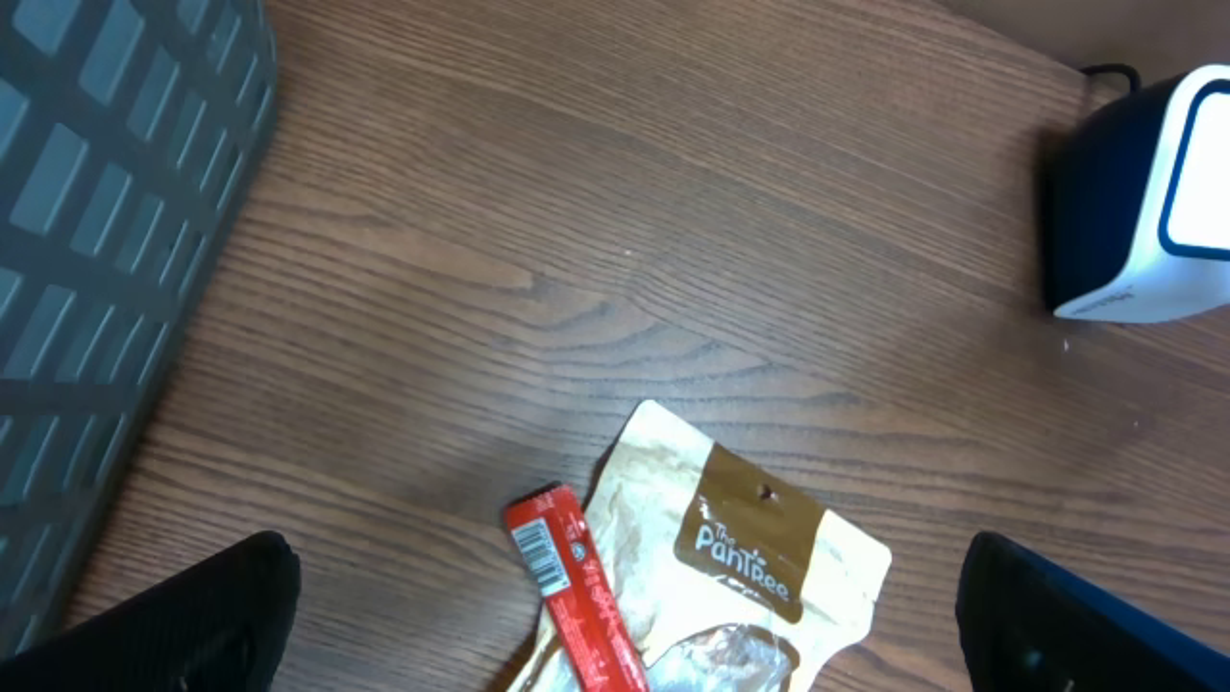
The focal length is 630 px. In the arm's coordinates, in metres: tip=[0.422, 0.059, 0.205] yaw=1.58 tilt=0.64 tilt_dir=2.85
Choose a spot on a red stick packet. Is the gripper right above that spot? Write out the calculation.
Red stick packet: at (544, 519)
Where the gripper would land: (522, 483)
Offset right in the picture: about 0.010 m
Offset up in the picture: about -0.015 m
Picture right, in the arm's axes = (cos(yaw), sin(yaw)) = (cos(1.58), sin(1.58)) = (-0.009, 1.000)
Picture up, in the arm's axes = (-sin(yaw), cos(yaw)) = (-1.000, -0.009)
Move = offset right * picture right + offset up * picture up = 0.010 * (-0.009, 1.000) + (-0.015) * (-1.000, -0.009) = (0.015, 0.010) m
Target = tip + move = (0.422, 0.059) + (0.015, 0.010) = (0.437, 0.069) m
Length of the move = sqrt(0.015^2 + 0.010^2) = 0.018 m
Lined up (within 0.02 m)? 0.018 < 0.02, so yes
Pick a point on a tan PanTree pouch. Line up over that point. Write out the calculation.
Tan PanTree pouch: at (744, 573)
Where the gripper would land: (522, 483)
Offset right in the picture: about 0.100 m
Offset up in the picture: about -0.039 m
Picture right, in the arm's axes = (cos(yaw), sin(yaw)) = (cos(1.58), sin(1.58)) = (-0.009, 1.000)
Picture up, in the arm's axes = (-sin(yaw), cos(yaw)) = (-1.000, -0.009)
Move = offset right * picture right + offset up * picture up = 0.100 * (-0.009, 1.000) + (-0.039) * (-1.000, -0.009) = (0.038, 0.100) m
Target = tip + move = (0.422, 0.059) + (0.038, 0.100) = (0.460, 0.159) m
Length of the move = sqrt(0.038^2 + 0.100^2) = 0.107 m
Lined up already (within 0.02 m)? 0.107 >= 0.02, so no
